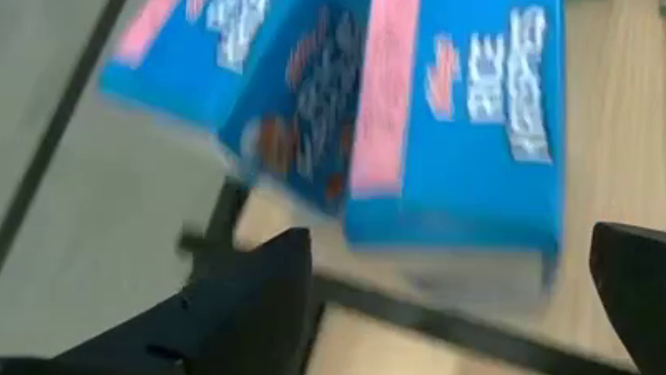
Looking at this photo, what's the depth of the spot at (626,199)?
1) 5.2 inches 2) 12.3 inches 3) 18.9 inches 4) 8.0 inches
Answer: 4)
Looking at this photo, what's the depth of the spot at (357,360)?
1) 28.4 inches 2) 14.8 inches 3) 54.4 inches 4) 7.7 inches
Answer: 2)
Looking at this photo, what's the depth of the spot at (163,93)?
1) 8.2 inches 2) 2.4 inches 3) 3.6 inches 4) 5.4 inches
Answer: 4)
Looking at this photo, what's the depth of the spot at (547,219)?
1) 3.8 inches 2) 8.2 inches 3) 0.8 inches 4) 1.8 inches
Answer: 1)
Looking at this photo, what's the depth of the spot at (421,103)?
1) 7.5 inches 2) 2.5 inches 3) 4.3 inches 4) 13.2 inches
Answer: 3)
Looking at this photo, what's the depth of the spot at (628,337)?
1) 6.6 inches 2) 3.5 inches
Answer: 2)
